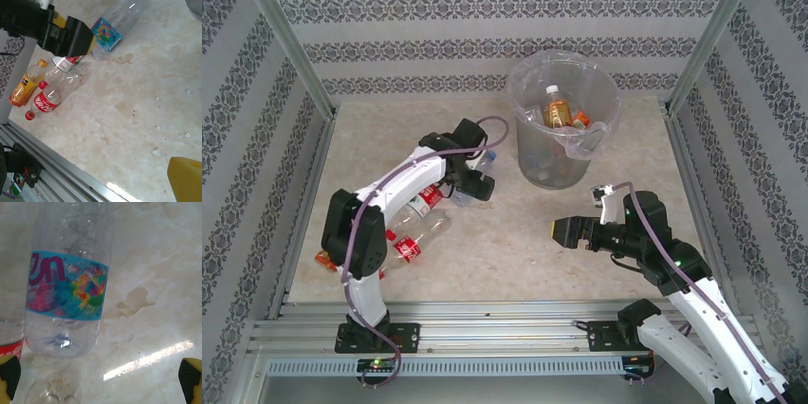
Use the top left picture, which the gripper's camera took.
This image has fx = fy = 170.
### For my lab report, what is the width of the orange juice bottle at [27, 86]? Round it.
Approximately 6 cm

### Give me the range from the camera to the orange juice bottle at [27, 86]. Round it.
Approximately 59 cm

